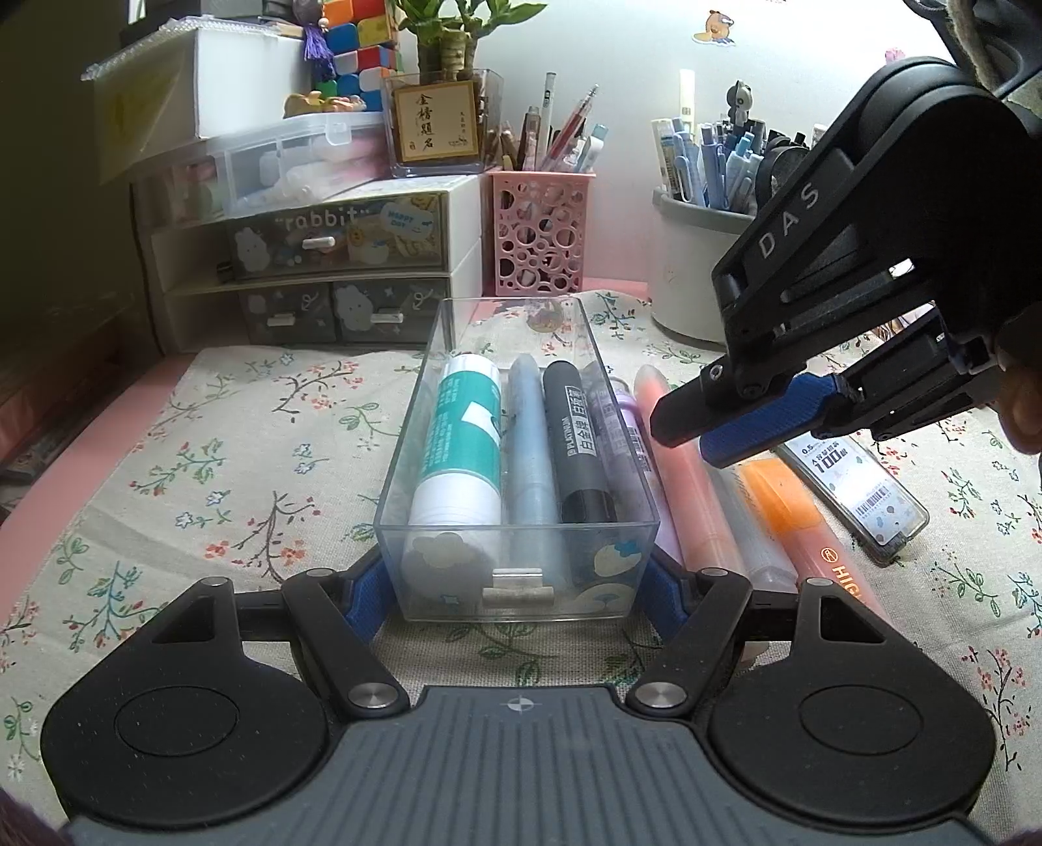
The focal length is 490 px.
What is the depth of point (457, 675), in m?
0.13
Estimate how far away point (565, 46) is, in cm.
28.9
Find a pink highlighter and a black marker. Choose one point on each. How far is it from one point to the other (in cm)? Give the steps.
Pink highlighter: pixel (703, 533), depth ~ 14.2 cm
Black marker: pixel (584, 494), depth ~ 15.1 cm
Gap in the image plane ~ 3.9 cm
Depth gap = 15.1 - 14.2 = 0.9 cm
Distance = sqrt(gap in the image plane**2 + depth gap**2) = sqrt(3.9**2 + 0.9**2) = 4.0 cm
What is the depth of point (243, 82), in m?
0.19
